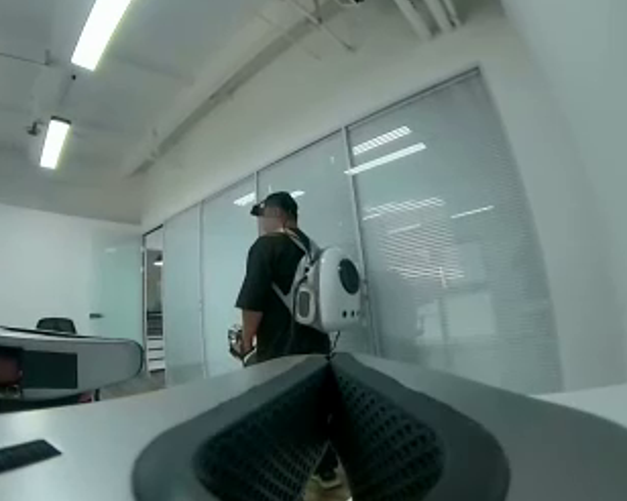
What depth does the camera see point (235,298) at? The camera is 3.01m from point (235,298).
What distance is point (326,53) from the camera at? Approximately 2.37m.
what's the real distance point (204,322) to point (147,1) Estimated: 3.15m.
